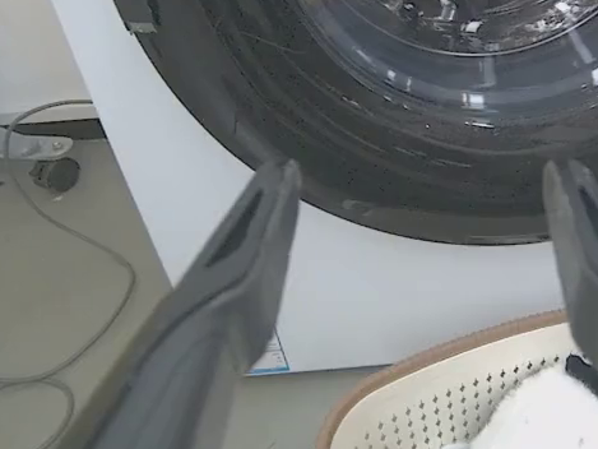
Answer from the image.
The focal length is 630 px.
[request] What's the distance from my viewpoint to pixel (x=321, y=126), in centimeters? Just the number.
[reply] 44.7
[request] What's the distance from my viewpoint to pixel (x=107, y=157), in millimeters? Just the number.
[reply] 1150
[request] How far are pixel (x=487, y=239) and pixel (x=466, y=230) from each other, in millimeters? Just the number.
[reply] 20
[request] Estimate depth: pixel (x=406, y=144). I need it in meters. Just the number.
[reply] 0.452
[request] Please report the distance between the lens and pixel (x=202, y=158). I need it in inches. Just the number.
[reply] 20.1
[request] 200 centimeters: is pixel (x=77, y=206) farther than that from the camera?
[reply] No.
